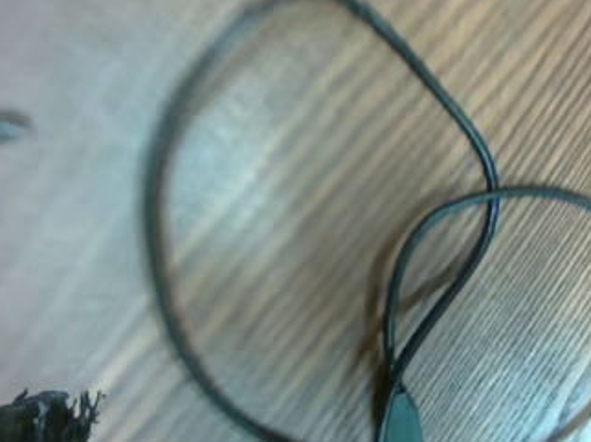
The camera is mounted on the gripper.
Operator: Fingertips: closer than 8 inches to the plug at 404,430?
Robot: yes
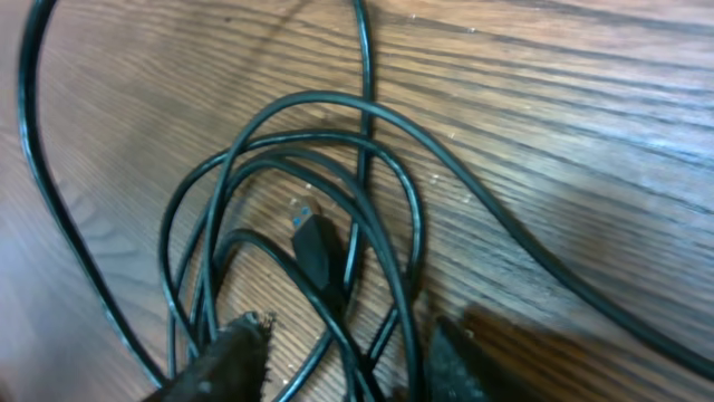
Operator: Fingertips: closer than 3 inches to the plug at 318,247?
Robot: yes
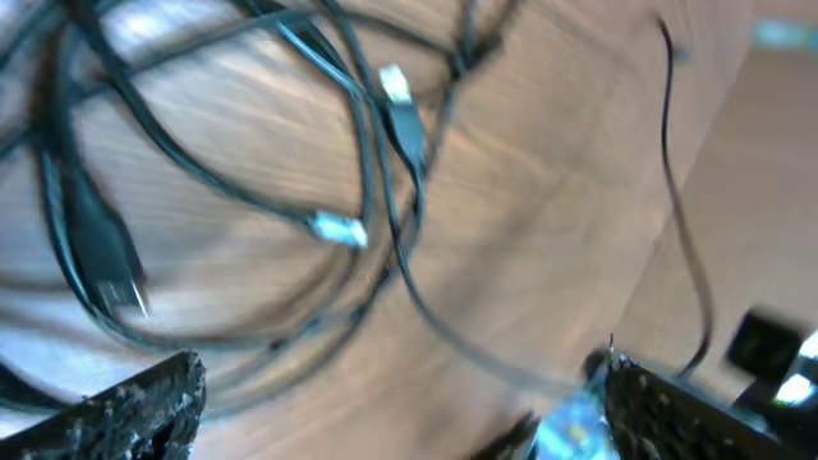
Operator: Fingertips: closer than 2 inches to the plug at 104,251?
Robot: no
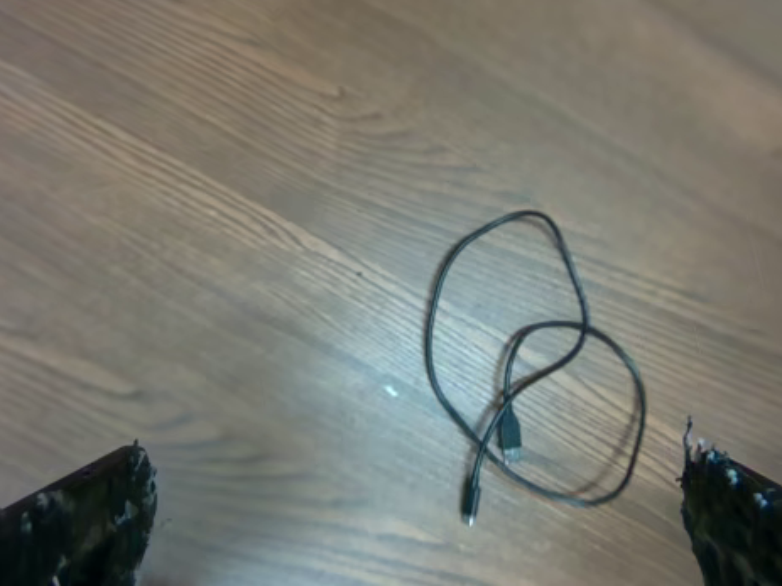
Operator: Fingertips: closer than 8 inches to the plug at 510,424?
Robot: no
